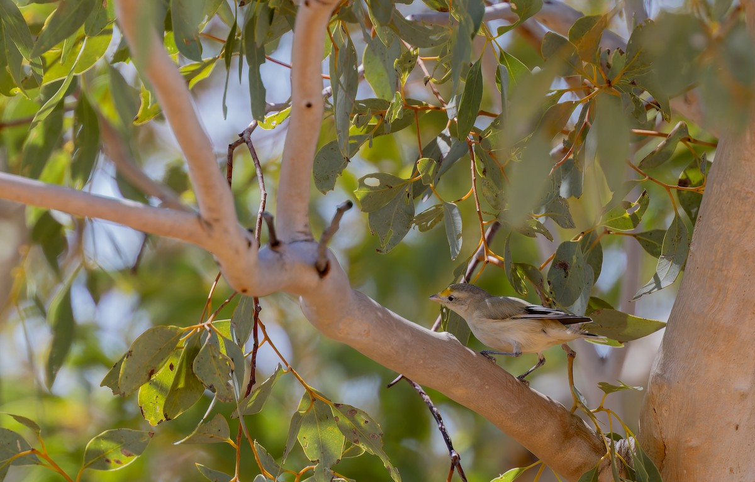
Question: Measured from the camera, is the bird located at (513, 322) farther than the leaf with holes located at (669, 258)? Answer yes or no.
Answer: yes

Question: Would the green leaf located at (343, 87) be more than 100 centimetres from the camera in this shot? Answer yes or no.
Answer: no

Question: What distance separates the drooping leaf located at (60, 330) from the camera?
Answer: I'd say 72.4 centimetres.

